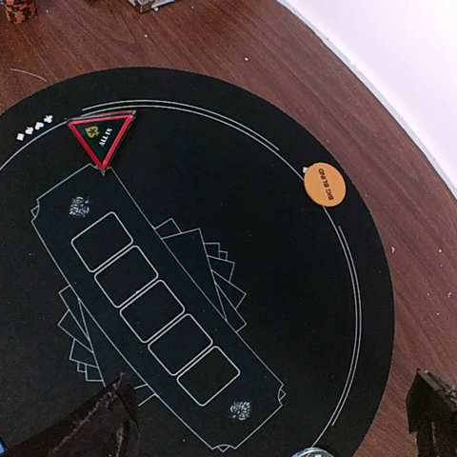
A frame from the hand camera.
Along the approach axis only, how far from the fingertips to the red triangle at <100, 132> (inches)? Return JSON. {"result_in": 8.2}
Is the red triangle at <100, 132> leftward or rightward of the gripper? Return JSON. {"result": "left"}
